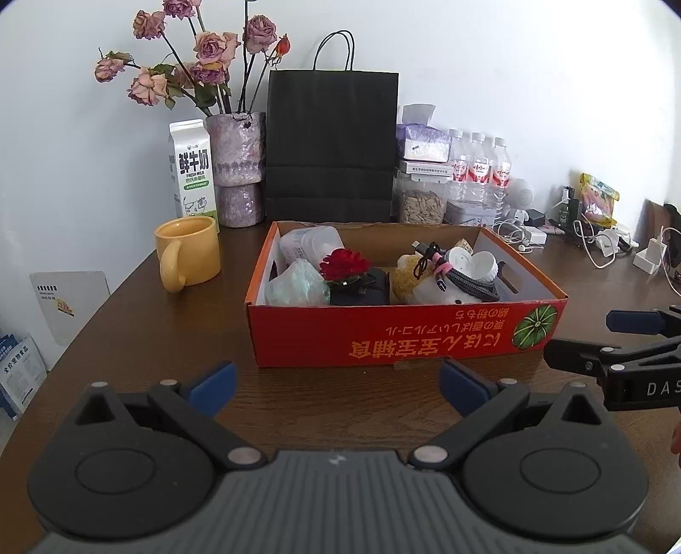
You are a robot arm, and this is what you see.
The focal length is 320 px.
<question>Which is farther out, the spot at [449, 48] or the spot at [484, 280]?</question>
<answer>the spot at [449, 48]</answer>
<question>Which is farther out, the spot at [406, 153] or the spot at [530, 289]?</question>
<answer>the spot at [406, 153]</answer>
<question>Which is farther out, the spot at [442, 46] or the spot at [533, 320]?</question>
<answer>the spot at [442, 46]</answer>
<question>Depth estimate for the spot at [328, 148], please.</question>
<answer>around 22.5 inches</answer>
